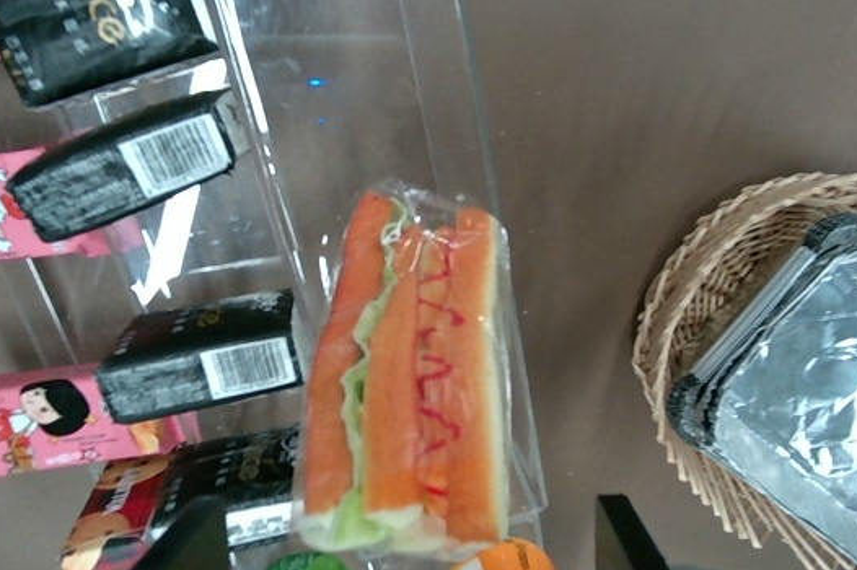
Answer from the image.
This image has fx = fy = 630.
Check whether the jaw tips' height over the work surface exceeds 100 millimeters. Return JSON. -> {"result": true}
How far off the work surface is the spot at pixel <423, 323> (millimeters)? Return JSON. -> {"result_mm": 210}
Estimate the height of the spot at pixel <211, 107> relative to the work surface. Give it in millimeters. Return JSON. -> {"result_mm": 142}
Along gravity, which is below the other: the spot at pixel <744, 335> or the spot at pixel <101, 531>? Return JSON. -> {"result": "spot at pixel <744, 335>"}
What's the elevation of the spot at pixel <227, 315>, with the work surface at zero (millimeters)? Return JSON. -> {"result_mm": 122}
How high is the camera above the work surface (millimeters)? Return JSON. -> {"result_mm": 367}
